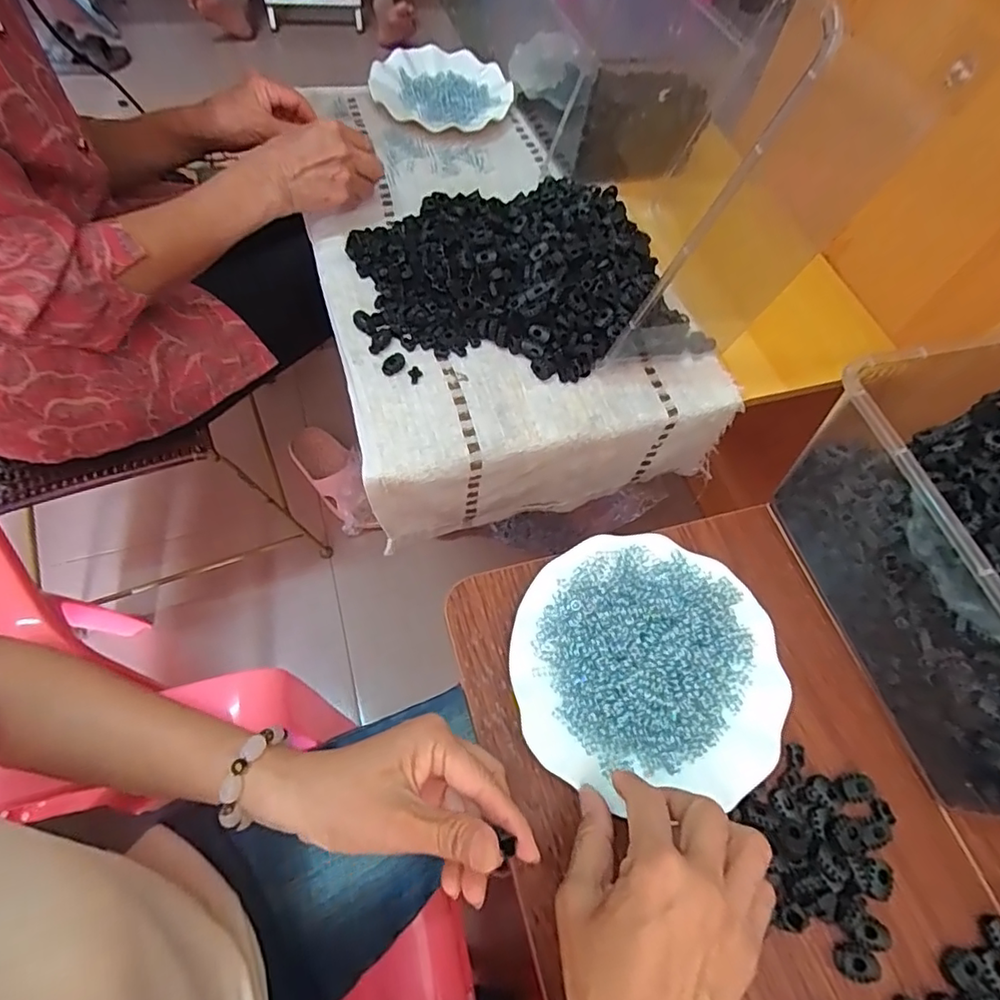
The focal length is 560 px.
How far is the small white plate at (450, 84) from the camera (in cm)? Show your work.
Edges: (368, 77), (514, 99)
Physical span ≈ 19.8 cm
Apparent span = √((514 - 368)² + (99 - 77)²) = 148 px
Distance = focal length · physical span / apparent span = 560 · 19.8 / 148 = 74.9 cm
